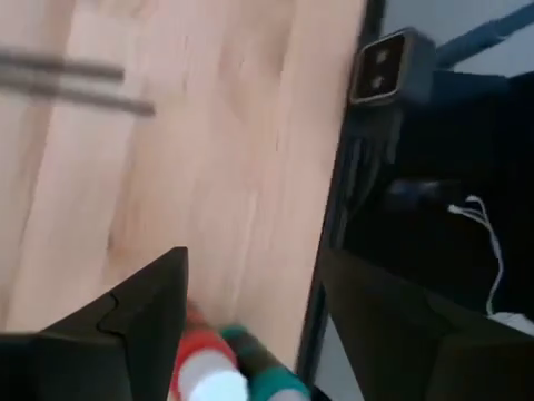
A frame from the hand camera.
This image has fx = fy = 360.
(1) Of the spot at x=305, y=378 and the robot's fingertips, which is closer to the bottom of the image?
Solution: the spot at x=305, y=378
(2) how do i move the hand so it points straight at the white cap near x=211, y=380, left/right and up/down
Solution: left: 0.016m, down: 0.064m
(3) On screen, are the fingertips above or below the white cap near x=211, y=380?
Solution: above
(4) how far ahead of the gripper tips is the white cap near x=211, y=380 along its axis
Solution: 0.018m
